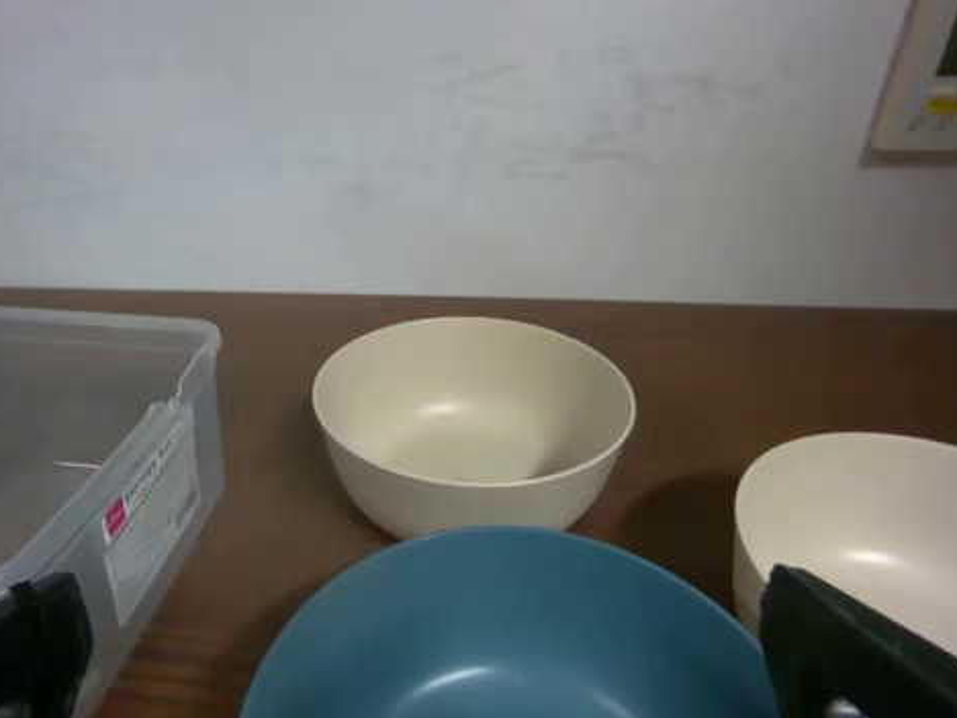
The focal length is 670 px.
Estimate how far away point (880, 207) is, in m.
0.573
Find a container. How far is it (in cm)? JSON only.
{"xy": [11, 438], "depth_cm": 39.5}
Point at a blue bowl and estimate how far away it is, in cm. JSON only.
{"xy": [497, 631], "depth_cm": 26.4}
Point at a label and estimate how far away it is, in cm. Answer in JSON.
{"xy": [148, 518], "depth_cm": 28.0}
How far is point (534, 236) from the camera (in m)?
0.605
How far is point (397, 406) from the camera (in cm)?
42.5
